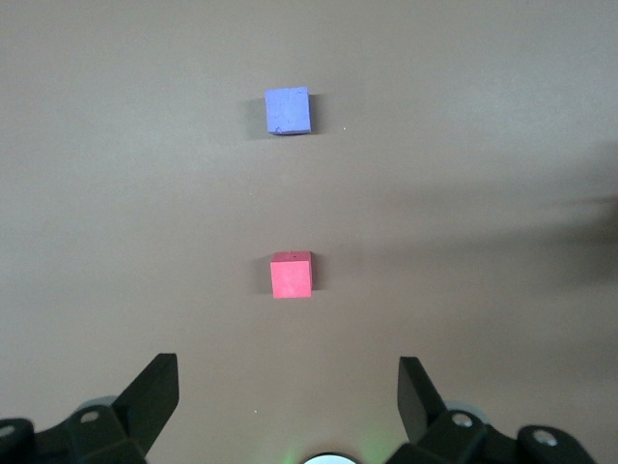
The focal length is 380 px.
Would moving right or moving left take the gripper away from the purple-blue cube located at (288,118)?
right

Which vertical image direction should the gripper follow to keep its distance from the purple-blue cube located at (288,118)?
down

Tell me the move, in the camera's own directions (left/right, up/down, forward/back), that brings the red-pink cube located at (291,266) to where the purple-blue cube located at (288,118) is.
left by 0.2 cm / up by 21.5 cm / back by 4.2 cm

